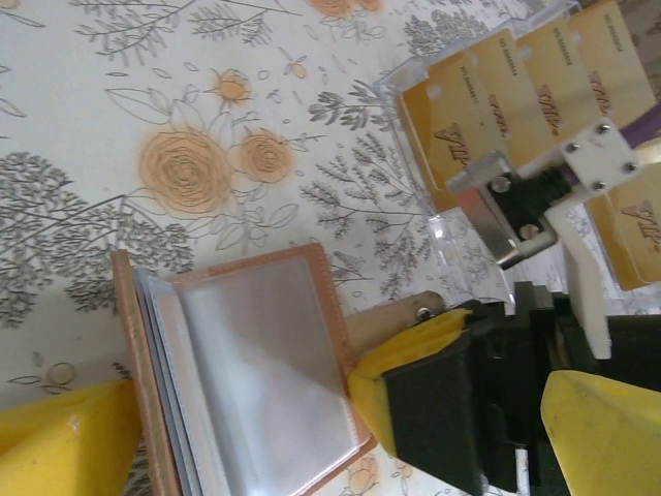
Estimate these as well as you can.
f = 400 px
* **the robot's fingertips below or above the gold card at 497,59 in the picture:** below
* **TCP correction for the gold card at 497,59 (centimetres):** 10.0 right; 6.9 up
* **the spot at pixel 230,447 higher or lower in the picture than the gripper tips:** lower
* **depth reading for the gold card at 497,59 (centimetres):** 25.0
